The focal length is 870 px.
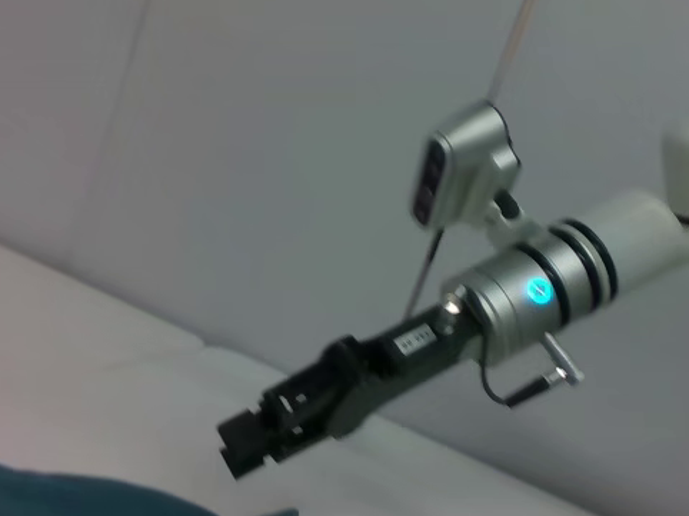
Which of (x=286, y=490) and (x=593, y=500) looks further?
(x=593, y=500)

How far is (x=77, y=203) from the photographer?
964mm

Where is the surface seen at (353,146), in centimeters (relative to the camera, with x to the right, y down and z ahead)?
(0.9, -10.9, 85.2)

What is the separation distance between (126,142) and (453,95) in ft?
1.178

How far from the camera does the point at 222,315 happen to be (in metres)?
0.909

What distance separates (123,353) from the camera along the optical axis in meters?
0.772

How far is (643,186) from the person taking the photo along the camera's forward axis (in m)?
0.761

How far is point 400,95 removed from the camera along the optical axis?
2.738 ft

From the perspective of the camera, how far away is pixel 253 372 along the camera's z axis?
2.775 feet

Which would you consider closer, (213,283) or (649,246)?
(649,246)

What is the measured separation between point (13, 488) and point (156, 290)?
0.481m

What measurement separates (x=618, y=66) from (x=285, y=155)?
1.065 feet

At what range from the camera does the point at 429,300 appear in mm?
833

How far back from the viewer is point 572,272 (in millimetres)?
522

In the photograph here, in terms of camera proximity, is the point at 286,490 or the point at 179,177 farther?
the point at 179,177

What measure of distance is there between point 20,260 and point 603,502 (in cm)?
64.8

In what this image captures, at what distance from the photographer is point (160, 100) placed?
0.925m

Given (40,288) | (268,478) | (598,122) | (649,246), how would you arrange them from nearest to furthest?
(649,246), (268,478), (598,122), (40,288)

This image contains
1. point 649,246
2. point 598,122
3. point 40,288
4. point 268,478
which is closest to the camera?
point 649,246

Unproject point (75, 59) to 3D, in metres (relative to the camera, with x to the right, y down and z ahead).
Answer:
(-0.292, -0.216, 0.958)

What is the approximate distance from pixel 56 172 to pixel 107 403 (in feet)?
1.355

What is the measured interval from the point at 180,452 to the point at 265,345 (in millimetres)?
298

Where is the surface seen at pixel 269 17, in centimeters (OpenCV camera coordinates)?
(-7.5, -24.1, 88.0)
